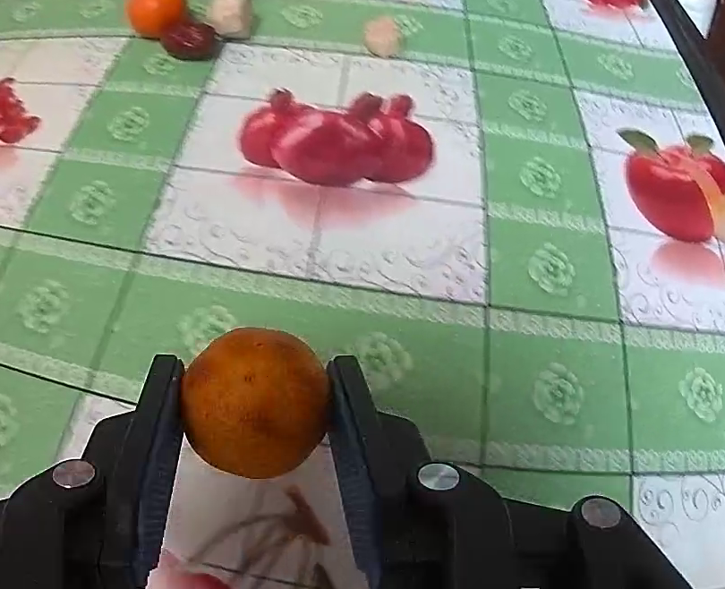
Depth to pixel (x=441, y=108), please. I need it in centimeters. Digits only.

25.5

Guess how far pixel (x=490, y=366) is from the lens. I need it in centimeters. Digits only.

19.1

between pixel (x=568, y=26) and pixel (x=618, y=255) which is further from camera

pixel (x=568, y=26)

How much distance separates the camera from pixel (x=604, y=9) (centimeters)? Digits only.

32.4

Find the distance between pixel (x=259, y=180) and the camera. I need it in centimeters. Digits only.

22.4

